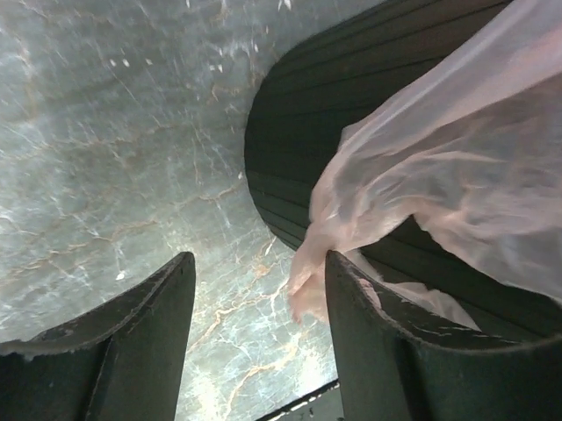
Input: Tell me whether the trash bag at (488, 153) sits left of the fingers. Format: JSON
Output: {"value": false}
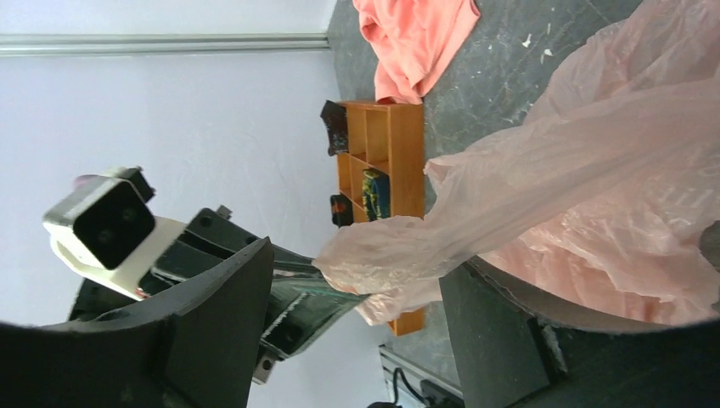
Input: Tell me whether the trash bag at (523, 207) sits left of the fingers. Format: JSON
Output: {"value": false}
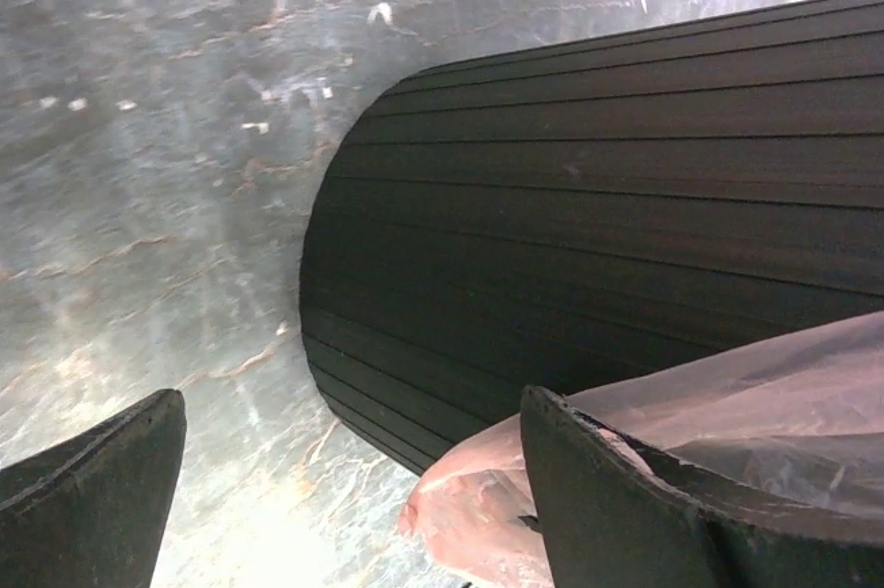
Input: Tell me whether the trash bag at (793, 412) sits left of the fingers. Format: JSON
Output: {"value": false}
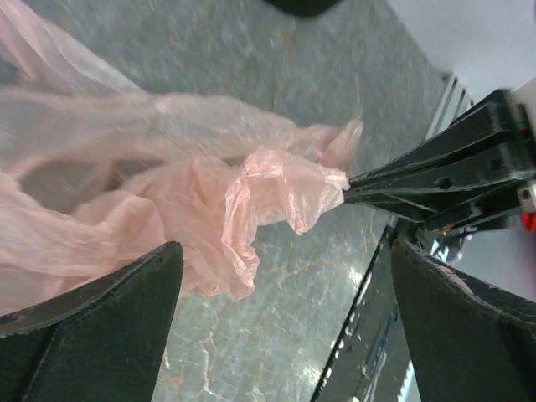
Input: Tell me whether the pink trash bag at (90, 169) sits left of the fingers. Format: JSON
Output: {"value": true}
